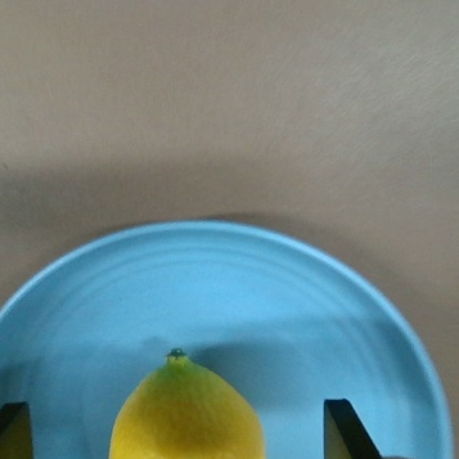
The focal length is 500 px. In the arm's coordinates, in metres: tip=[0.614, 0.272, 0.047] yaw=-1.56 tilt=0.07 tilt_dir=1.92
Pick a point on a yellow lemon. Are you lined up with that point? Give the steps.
Yellow lemon: pixel (189, 448)
Going straight down, the gripper lands at: (182, 391)
Error right in the picture ≈ 0.005 m
Error up in the picture ≈ -0.011 m
Picture right, in the arm's axes = (cos(yaw), sin(yaw)) = (cos(-1.56), sin(-1.56)) = (0.011, -1.000)
Picture up, in the arm's axes = (-sin(yaw), cos(yaw)) = (1.000, 0.011)
Move = error right * picture right + error up * picture up = 0.005 * (0.011, -1.000) + (-0.011) * (1.000, 0.011) = (-0.011, -0.005) m
Goal = tip + move = (0.614, 0.272) + (-0.011, -0.005) = (0.603, 0.267) m
Distance to move = sqrt((-0.011)^2 + (-0.005)^2) = 0.012 m
Lined up (within 0.02 m)? 0.012 < 0.02, so yes
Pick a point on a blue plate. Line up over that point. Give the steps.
Blue plate: pixel (208, 288)
Going straight down, the gripper lands at: (182, 391)
Error right in the picture ≈ 0.008 m
Error up in the picture ≈ 0.029 m
Picture right, in the arm's axes = (cos(yaw), sin(yaw)) = (cos(-1.56), sin(-1.56)) = (0.011, -1.000)
Picture up, in the arm's axes = (-sin(yaw), cos(yaw)) = (1.000, 0.011)
Move = error right * picture right + error up * picture up = 0.008 * (0.011, -1.000) + 0.029 * (1.000, 0.011) = (0.029, -0.008) m
Goal = tip + move = (0.614, 0.272) + (0.029, -0.008) = (0.643, 0.264) m
Distance to move = sqrt(0.029^2 + (-0.008)^2) = 0.030 m
Lined up before the move (within 0.02 m)? 0.030 >= 0.02, so no
